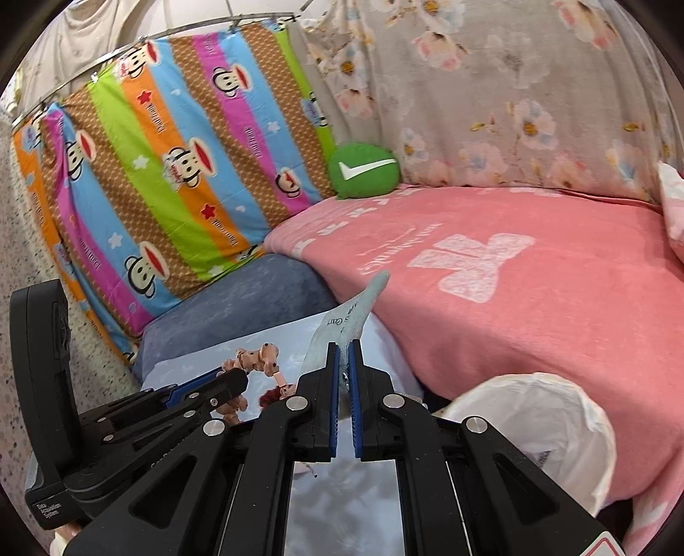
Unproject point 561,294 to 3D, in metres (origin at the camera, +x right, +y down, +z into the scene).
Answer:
(0.364, 0.012, 0.333)

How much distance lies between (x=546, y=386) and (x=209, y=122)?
127.0 centimetres

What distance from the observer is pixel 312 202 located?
125.7cm

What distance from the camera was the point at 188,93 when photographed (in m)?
0.713

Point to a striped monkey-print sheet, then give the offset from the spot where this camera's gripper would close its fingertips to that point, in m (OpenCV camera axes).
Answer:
(180, 171), offset (-0.644, -0.495, 0.694)

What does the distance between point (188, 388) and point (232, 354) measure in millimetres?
453

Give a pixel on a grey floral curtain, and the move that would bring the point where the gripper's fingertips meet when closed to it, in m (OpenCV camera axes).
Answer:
(513, 94), offset (0.536, -0.649, 0.407)

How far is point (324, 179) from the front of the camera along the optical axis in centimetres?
126.9

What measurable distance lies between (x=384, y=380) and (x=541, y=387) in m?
0.318

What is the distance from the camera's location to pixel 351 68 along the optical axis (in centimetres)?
89.1

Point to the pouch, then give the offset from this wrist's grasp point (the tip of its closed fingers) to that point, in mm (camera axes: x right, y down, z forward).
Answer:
[351,316], offset (3, -21, 10)

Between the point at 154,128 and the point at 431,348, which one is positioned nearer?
the point at 431,348

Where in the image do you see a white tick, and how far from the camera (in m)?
[362, 169], 1.195 m

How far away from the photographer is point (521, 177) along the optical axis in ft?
2.407

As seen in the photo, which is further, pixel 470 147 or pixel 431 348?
pixel 470 147

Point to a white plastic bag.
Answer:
(552,432)

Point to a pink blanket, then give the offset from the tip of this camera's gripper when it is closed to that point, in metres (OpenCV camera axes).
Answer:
(513,273), offset (0.317, -0.063, 0.295)

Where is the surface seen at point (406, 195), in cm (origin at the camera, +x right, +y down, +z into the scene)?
(26.4, -38.7, 104.7)

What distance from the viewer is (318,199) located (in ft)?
4.195

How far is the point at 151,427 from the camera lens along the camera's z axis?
91 millimetres

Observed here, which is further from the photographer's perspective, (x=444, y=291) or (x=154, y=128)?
(x=154, y=128)

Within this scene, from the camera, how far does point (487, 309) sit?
0.381 meters

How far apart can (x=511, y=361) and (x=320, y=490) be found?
1.063 feet
